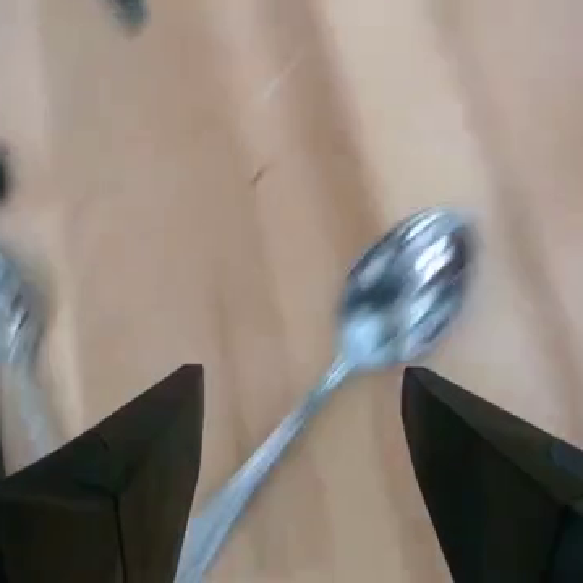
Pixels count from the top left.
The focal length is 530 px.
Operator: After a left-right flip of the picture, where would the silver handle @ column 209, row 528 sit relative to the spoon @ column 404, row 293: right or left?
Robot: right
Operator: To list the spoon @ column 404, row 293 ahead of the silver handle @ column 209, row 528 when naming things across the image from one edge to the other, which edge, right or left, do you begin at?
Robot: right
